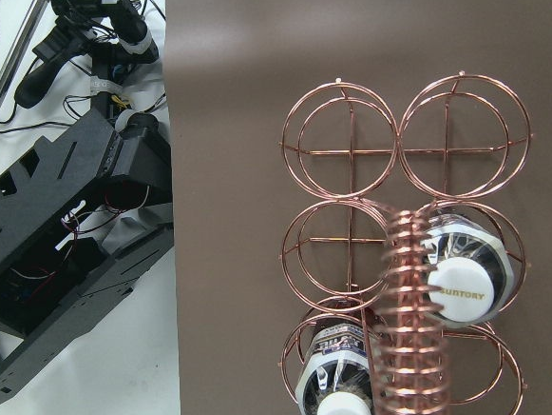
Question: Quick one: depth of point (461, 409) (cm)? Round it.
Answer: 43 centimeters

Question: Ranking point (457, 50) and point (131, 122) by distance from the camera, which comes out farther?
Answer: point (131, 122)

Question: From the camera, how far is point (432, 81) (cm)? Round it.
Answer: 42 centimeters

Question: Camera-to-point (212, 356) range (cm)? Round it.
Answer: 49 centimeters

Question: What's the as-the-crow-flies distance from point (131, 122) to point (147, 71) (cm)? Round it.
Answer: 8 centimeters

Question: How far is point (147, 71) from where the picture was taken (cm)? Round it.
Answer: 61 centimeters

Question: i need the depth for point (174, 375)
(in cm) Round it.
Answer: 61 centimeters

